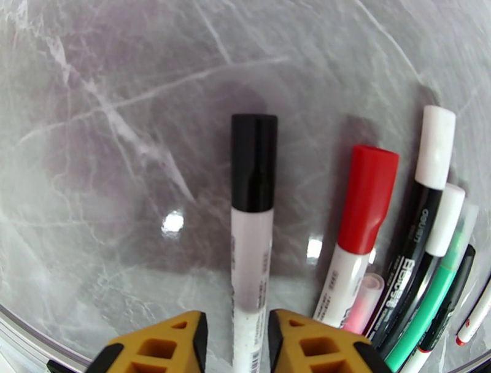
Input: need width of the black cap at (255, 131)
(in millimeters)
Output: 13 mm
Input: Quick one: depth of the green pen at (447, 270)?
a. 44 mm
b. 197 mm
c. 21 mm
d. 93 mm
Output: d
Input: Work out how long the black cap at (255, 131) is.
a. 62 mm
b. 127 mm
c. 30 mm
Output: c
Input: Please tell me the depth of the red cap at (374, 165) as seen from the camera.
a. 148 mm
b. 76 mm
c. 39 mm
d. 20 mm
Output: b
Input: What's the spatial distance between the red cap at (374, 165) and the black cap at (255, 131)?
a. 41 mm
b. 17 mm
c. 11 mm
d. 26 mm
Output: a
